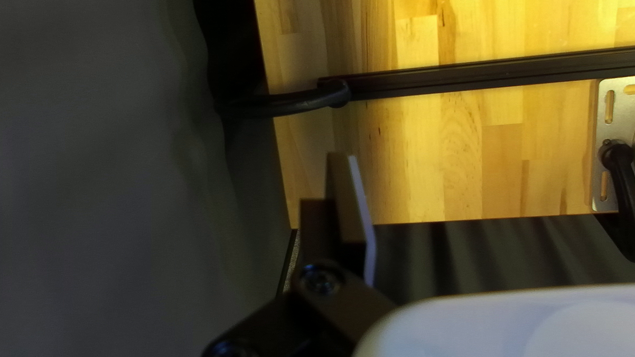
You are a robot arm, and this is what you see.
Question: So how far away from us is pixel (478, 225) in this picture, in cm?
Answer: Its depth is about 56.9 centimetres.

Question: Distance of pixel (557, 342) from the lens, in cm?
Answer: I'd estimate 7.3 centimetres.

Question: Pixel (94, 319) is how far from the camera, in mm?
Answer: Roughly 387 millimetres.

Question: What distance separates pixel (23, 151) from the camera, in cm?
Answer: It's about 33.2 centimetres away.

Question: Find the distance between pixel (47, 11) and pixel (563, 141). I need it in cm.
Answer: Estimated: 43.8 centimetres.

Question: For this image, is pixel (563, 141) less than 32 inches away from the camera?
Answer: Yes

